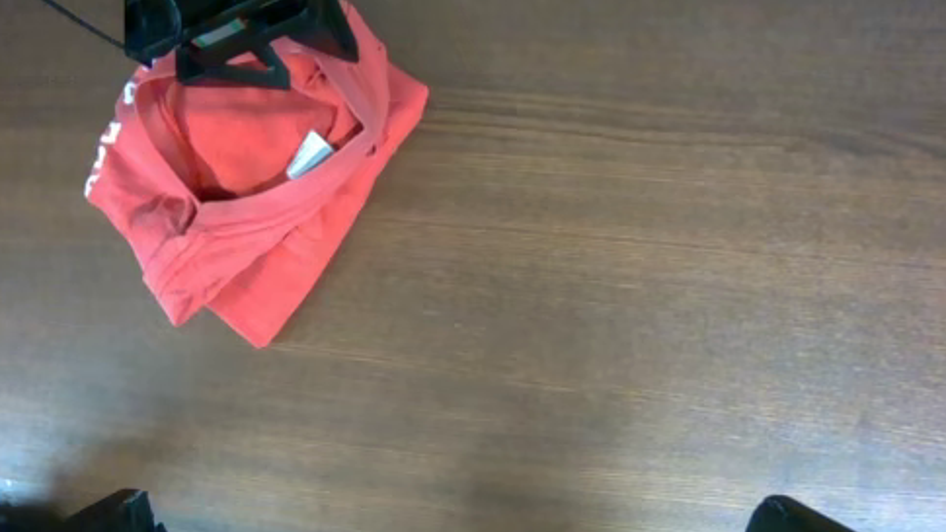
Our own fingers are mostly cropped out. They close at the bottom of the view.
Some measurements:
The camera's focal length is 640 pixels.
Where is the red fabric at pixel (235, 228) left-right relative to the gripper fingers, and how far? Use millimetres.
140 millimetres to the left, more or less.
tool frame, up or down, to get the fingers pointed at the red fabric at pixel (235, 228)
It's down in the gripper's frame.
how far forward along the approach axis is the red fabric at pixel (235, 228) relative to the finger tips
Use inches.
Roughly 12.5 inches ahead of the tips.
